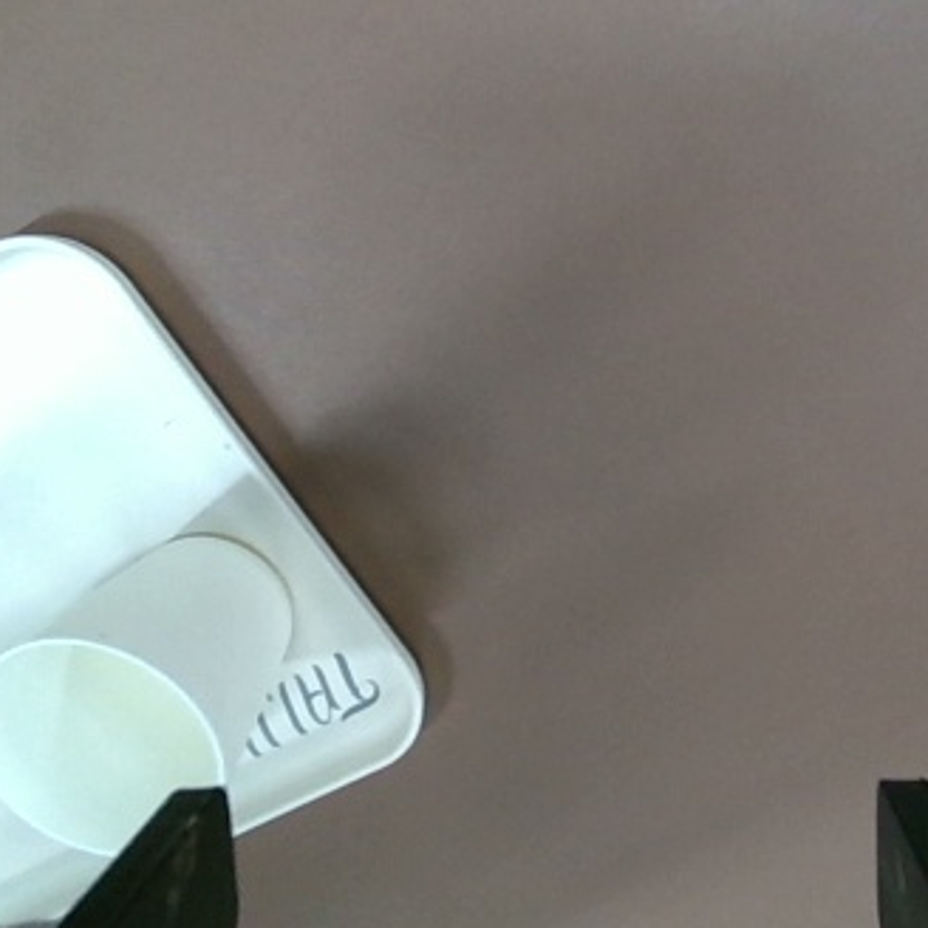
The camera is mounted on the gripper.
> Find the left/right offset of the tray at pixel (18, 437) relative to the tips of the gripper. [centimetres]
I'd say 19 centimetres to the left.
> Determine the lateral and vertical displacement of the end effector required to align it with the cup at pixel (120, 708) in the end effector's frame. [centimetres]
The gripper should go 15 centimetres to the left and 6 centimetres down.
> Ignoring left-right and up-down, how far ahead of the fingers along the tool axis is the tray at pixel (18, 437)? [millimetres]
Around 212 millimetres to go.
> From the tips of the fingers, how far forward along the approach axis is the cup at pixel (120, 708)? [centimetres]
Roughly 18 centimetres.
